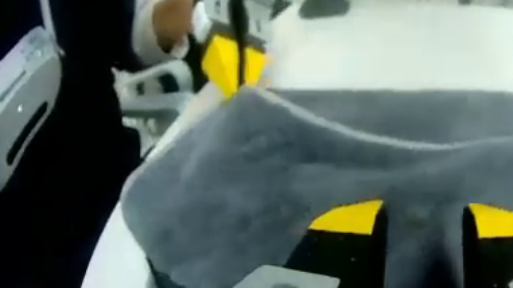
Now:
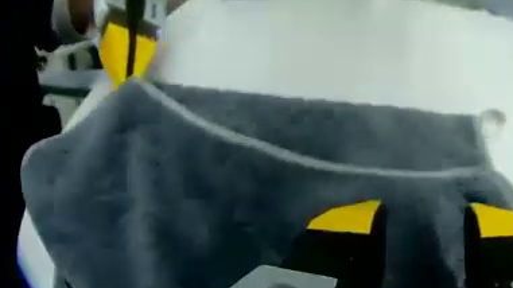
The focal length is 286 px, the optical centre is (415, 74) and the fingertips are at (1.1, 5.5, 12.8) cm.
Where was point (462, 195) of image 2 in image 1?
out of view
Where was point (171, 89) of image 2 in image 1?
[284, 93]
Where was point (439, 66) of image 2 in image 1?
out of view
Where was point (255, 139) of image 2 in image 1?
[361, 129]
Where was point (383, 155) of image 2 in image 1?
[480, 129]
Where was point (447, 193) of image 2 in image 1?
out of view
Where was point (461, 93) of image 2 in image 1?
out of view
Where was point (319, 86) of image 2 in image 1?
[414, 81]
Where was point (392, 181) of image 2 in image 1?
[494, 147]
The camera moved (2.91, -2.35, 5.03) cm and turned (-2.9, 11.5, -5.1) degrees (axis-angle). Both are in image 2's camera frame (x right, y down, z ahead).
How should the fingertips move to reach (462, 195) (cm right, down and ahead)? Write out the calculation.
In image 1: out of view, so can't triangulate
Depth by eye ≈ 19.1 cm
Right of the camera ≈ 3.4 cm
Down from the camera ≈ 8.7 cm
Offset = (right, down, depth) − fingertips = (3.4, 8.7, 19.1) − (1.1, 5.5, 12.8) = (2.3, 3.2, 6.3) cm
Between the fingers? no
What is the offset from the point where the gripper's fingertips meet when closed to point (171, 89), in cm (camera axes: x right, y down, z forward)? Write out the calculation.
In image 1: (284, 93)
Lens distortion: too large to triangulate
Depth by eye ≈ 19.4 cm
Right of the camera ≈ -22.8 cm
Down from the camera ≈ 1.4 cm
Offset = (right, down, depth) − fingertips = (-22.8, 1.4, 19.4) − (1.1, 5.5, 12.8) = (-23.9, -4.1, 6.6) cm
Between the fingers? no
